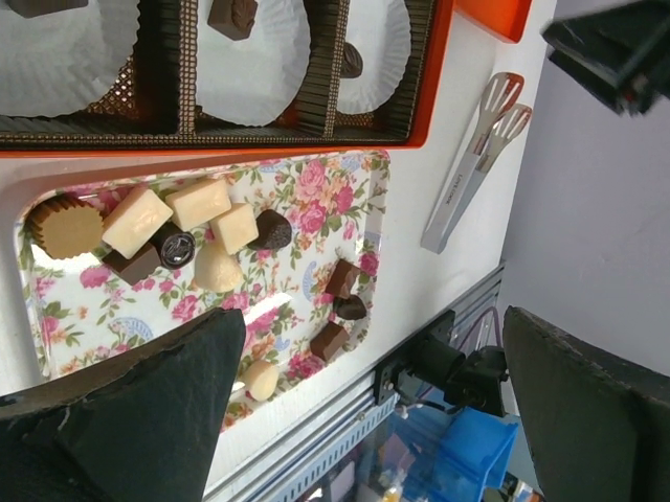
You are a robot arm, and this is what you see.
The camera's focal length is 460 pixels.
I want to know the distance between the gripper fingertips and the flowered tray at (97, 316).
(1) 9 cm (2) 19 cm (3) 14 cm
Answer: 2
